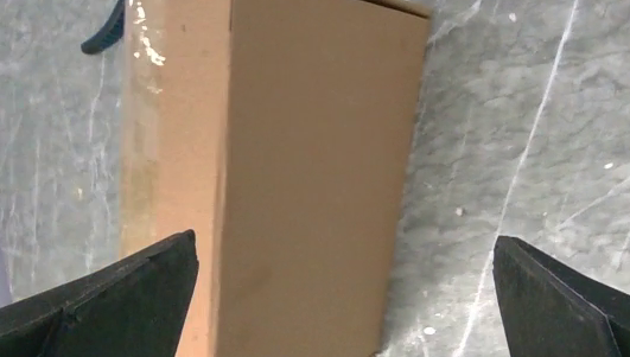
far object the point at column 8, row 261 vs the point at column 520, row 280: point at column 8, row 261
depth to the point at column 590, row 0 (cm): 28.4
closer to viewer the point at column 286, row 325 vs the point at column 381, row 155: point at column 286, row 325
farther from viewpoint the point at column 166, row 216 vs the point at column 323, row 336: point at column 323, row 336
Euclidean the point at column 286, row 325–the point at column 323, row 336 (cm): 4.7
